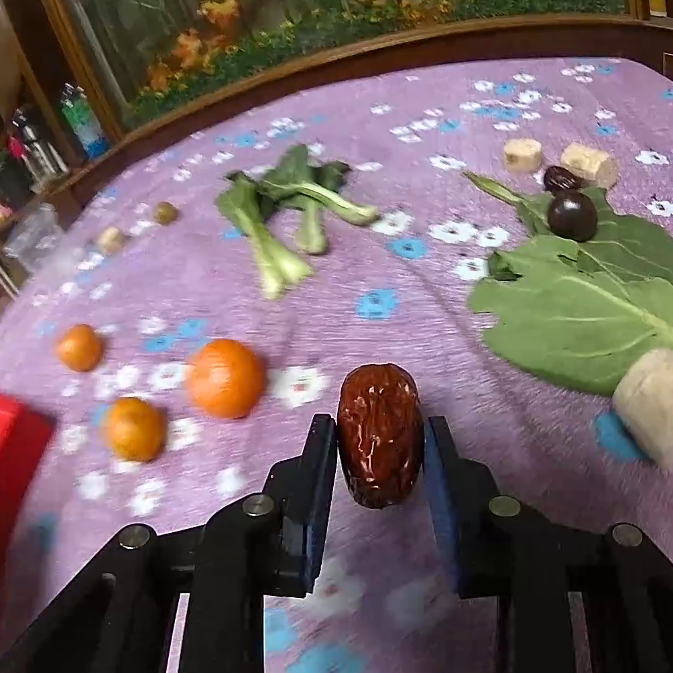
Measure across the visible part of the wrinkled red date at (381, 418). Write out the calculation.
Physical size ≈ 4.4 cm
Opposite edges: (381, 364), (381, 509)
Apparent size = 509 − 364 = 145 px
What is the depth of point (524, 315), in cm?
17.1
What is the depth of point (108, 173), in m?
1.210
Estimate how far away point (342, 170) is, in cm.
31.2
